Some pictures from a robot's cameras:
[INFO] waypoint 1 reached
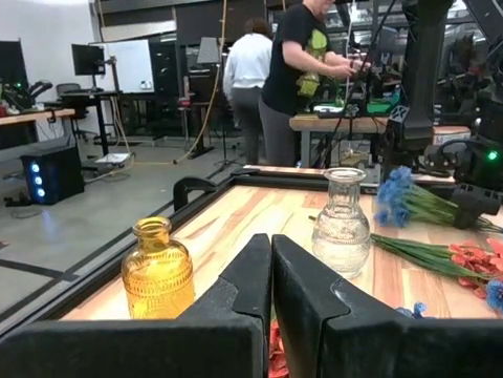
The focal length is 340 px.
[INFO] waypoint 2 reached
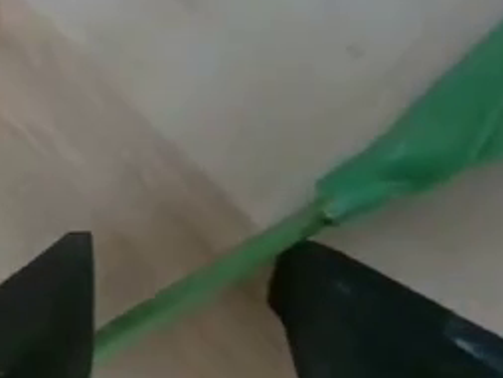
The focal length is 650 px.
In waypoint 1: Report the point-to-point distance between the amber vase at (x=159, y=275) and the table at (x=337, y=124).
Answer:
Around 1.79m, point to point.
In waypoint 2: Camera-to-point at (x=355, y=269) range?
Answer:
Maybe 0.09m.
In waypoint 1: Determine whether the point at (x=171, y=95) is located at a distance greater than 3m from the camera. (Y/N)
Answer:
Y
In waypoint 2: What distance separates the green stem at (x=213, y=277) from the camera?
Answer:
Around 0.11m.
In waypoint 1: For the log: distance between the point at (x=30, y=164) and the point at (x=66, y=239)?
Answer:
It comes to 1.09m.
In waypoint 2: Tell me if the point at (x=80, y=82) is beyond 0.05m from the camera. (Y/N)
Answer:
Y
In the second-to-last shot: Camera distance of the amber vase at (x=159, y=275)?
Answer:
Around 0.29m.
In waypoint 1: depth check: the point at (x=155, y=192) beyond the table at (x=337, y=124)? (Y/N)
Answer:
Y
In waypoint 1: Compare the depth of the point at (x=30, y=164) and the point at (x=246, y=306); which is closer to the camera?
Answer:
The closer one is the point at (x=246, y=306).
